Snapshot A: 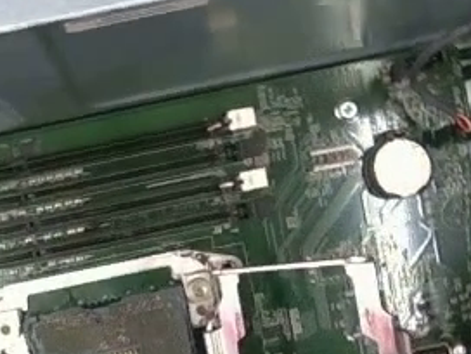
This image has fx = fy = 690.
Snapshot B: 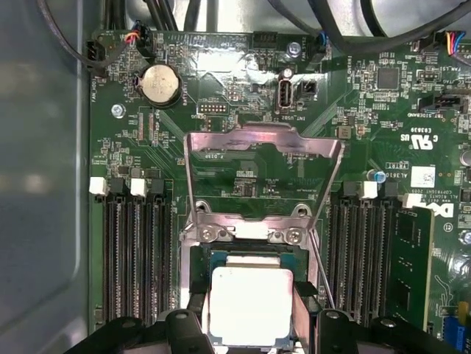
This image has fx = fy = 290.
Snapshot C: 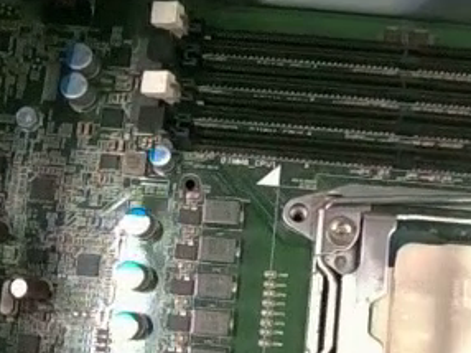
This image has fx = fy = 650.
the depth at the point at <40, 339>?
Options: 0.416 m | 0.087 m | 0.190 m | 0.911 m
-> 0.190 m
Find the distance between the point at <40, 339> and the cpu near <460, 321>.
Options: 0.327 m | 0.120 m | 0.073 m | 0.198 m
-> 0.120 m
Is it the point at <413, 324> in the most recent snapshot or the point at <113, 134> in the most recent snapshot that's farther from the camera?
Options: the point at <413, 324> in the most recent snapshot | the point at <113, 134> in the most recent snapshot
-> the point at <113, 134> in the most recent snapshot
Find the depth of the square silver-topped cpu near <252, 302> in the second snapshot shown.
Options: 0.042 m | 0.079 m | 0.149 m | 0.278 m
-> 0.149 m
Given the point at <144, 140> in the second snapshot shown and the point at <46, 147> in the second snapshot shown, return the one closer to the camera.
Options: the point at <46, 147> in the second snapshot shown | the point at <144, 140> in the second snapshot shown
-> the point at <46, 147> in the second snapshot shown
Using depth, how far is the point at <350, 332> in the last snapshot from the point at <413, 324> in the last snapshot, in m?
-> 0.018 m
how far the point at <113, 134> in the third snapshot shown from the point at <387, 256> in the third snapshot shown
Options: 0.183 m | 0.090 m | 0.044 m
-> 0.090 m
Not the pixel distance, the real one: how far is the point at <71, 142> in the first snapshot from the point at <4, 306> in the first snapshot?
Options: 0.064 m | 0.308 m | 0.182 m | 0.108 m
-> 0.064 m
